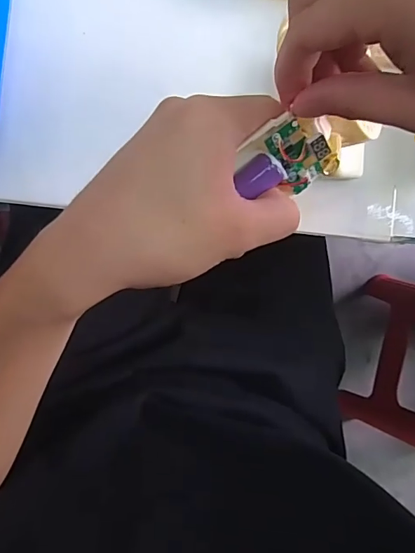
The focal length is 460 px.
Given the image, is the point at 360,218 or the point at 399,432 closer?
the point at 360,218

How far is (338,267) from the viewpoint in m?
1.164

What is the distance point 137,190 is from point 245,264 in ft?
1.212

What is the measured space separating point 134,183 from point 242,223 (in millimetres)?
52

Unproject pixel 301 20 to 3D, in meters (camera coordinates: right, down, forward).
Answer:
(0.039, -0.107, 0.183)

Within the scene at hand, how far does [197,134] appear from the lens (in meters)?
0.196

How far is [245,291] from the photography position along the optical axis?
558mm

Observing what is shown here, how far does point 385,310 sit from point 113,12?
0.978m

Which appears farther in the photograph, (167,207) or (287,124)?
(287,124)

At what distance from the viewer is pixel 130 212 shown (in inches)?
7.70

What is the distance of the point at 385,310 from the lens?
1.127 meters

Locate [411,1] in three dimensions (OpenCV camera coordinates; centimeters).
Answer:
(6.8, -9.2, 14.8)

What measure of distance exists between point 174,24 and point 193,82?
0.151 feet

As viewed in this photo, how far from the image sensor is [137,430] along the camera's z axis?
0.374m

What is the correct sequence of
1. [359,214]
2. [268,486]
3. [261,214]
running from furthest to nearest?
[359,214] → [268,486] → [261,214]

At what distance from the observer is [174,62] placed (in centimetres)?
34.4

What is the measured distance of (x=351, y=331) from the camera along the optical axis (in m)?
1.208

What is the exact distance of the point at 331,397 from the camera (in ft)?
1.769

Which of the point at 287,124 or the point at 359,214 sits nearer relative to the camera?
the point at 287,124

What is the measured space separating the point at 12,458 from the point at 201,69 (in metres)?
0.318

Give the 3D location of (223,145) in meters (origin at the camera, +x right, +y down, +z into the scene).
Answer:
(0.007, -0.059, 0.197)

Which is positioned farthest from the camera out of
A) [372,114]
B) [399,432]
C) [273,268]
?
[399,432]

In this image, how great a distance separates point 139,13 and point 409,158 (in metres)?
0.248
